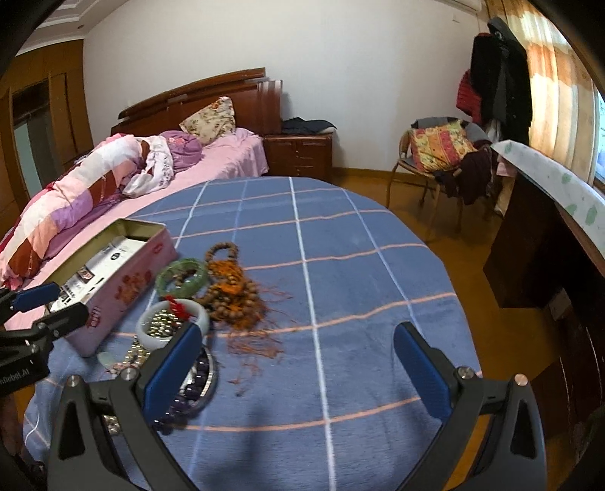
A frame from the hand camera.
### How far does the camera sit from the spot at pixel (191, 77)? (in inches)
The camera is 60.7 inches from the spot at pixel (191, 77).

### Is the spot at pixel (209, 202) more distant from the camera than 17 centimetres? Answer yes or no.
yes

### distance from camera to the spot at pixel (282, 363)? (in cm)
It's about 17.2 centimetres away.

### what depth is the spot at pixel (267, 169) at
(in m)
Roughly 1.690 metres from the viewpoint.

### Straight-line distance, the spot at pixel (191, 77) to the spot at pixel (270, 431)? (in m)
The distance is about 2.526 metres.

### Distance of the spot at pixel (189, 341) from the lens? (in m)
Close to 0.092 metres.

